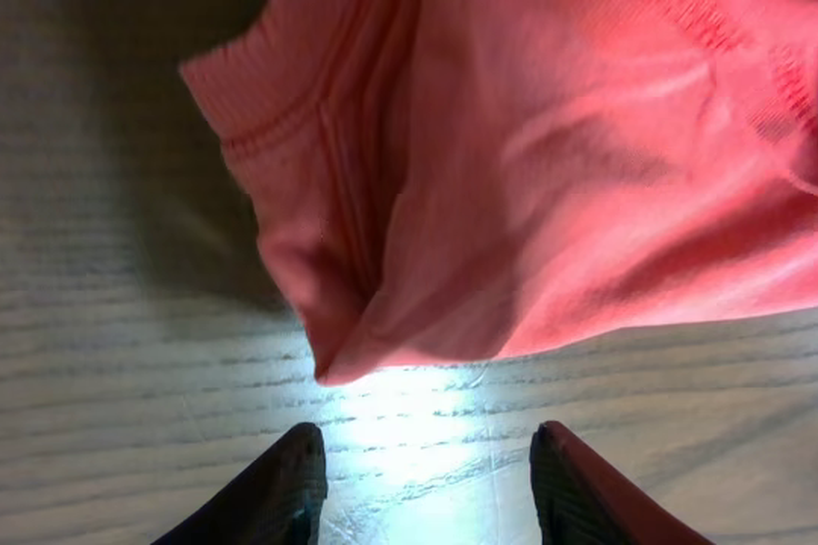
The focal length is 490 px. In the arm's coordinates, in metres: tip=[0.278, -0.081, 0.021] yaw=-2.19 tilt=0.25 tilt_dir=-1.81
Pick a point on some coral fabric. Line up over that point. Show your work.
Coral fabric: pixel (544, 173)
Spot straight below the gripper: (394, 358)
Gap right in the picture ≈ 0.028 m
Gap up in the picture ≈ 0.049 m
Picture right, in the arm's axes = (cos(yaw), sin(yaw)) = (cos(-2.19), sin(-2.19)) = (-0.580, -0.814)
Picture up, in the arm's axes = (-sin(yaw), cos(yaw)) = (0.814, -0.580)
Move = gap right × picture right + gap up × picture up = 0.028 × (-0.580, -0.814) + 0.049 × (0.814, -0.580) = (0.024, -0.051) m
New position = tip + move = (0.278, -0.081) + (0.024, -0.051) = (0.302, -0.132) m
Distance to move = √(0.024² + (-0.051)²) = 0.056 m
Lined up before moving (within 0.02 m)? 0.056 ≥ 0.02, so no
